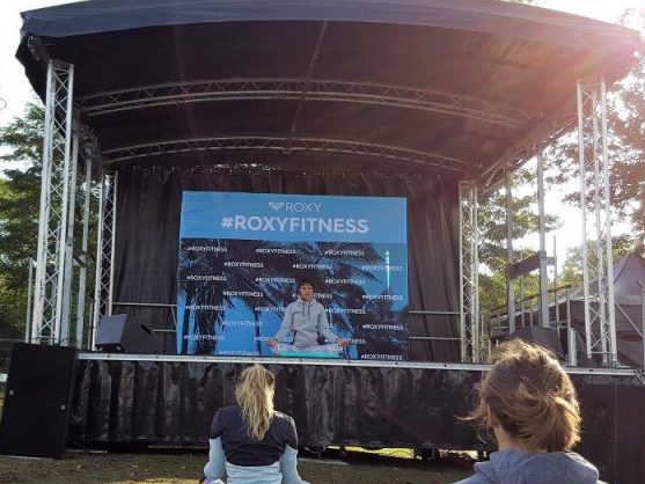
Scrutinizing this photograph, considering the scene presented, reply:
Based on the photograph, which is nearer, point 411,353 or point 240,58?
point 240,58

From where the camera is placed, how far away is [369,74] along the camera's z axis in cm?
1141

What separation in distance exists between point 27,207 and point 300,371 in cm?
2109

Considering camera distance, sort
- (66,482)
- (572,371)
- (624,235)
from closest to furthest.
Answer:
1. (66,482)
2. (572,371)
3. (624,235)

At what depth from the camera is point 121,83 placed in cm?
1117

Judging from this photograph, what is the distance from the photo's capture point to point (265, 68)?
1125cm

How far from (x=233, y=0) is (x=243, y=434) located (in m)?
6.34

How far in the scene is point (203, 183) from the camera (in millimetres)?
13741

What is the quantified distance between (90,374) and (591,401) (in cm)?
570

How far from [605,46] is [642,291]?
4.04 metres

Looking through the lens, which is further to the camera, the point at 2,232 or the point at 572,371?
the point at 2,232

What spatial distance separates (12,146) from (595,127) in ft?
81.7

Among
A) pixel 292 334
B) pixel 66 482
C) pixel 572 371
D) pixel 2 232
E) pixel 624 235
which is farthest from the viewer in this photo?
pixel 2 232

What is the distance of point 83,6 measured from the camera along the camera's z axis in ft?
29.3

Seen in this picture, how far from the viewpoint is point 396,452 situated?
12.3 meters

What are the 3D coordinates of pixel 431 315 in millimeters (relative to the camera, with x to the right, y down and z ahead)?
(1923, 1313, 14167)

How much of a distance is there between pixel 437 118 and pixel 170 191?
4803 mm

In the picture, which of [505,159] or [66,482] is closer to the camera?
[66,482]

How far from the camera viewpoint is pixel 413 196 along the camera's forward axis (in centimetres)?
1443

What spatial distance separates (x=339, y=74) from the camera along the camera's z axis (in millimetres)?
11433

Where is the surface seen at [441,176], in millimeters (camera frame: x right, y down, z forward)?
(2194, -1215, 14750)

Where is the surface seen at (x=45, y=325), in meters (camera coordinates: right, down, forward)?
(-3.65, 1.11, 10.01)

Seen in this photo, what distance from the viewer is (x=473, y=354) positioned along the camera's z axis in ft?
45.9
